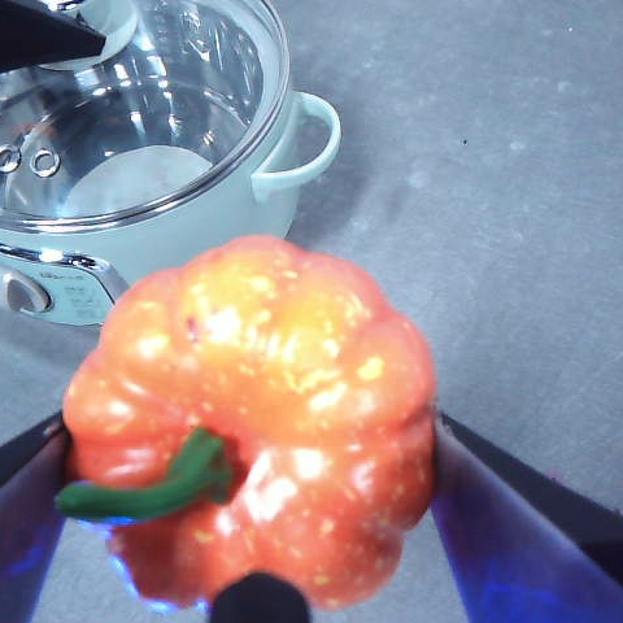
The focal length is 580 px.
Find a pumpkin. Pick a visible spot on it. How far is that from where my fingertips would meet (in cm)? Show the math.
Where the fingertips would meet: at (249, 422), depth ≈ 13.4 cm
Pumpkin: at (253, 421), depth ≈ 10.5 cm
Ahead = object depth - fingertip depth = 10.5 - 13.4 = -2.9 cm
Right of the fingertips ≈ 0.1 cm
Down from the fingertips ≈ -0.6 cm
Total distance = sqrt(ahead^2 + right^2 + down^2) = sqrt((-2.9)^2 + 0.1^2 + (-0.6)^2) = 3.0 cm
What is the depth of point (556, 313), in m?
0.41
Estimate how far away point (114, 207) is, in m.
0.47
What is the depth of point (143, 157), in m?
0.49
